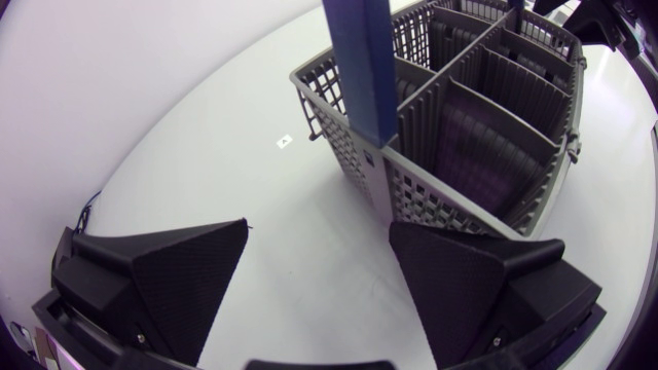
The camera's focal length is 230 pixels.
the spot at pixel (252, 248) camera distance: 215 mm
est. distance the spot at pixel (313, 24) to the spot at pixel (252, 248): 490 mm
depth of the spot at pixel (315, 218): 212 mm
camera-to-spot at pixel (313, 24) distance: 471 mm
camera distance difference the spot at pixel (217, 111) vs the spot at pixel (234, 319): 204 mm
